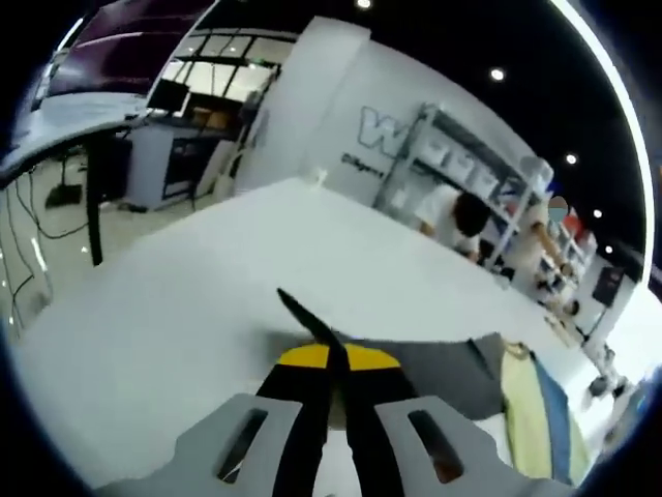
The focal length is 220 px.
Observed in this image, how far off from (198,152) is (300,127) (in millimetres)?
1194

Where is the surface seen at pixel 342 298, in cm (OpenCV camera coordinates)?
(0.8, 6.3, 27.7)

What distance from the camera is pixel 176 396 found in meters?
0.090

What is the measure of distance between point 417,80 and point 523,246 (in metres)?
2.363

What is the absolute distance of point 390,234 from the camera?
0.712 metres

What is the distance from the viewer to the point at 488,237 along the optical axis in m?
2.543

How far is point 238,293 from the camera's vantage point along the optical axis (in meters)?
0.203

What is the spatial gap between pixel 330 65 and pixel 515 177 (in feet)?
8.661

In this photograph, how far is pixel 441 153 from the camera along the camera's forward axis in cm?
195.9

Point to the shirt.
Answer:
[533, 409]

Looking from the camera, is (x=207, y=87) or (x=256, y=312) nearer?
(x=256, y=312)

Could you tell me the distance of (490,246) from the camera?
7.637 ft

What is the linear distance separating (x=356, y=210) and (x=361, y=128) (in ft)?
6.984

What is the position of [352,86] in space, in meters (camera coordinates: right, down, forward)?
(0.196, -2.005, 2.158)

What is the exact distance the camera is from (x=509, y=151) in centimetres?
220.3

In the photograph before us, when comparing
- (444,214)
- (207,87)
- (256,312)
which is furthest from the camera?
(207,87)

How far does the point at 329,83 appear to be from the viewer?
2.036 metres

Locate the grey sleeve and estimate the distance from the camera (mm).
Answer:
[434,364], 225 mm

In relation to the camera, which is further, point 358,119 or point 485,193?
point 358,119
